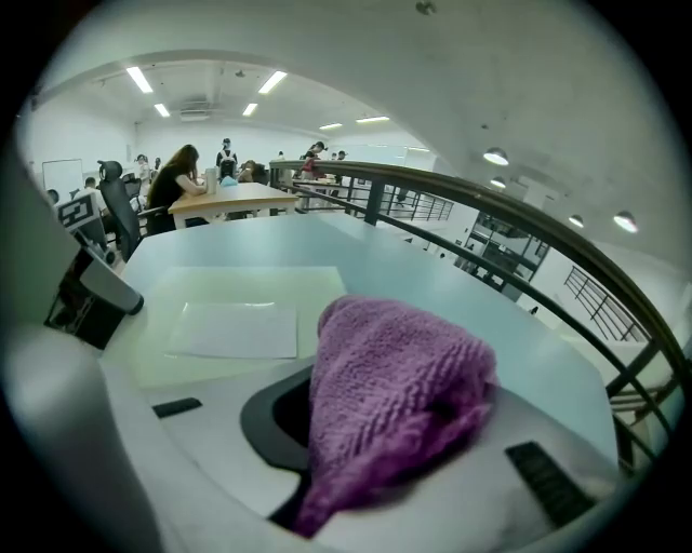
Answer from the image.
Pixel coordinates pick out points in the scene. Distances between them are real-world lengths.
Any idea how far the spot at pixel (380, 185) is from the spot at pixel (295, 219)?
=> 43.5 cm
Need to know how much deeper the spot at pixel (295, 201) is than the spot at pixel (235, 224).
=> 59.7 cm
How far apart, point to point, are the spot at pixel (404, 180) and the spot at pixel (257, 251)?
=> 60.6 cm
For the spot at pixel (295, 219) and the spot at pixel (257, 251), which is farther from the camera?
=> the spot at pixel (295, 219)
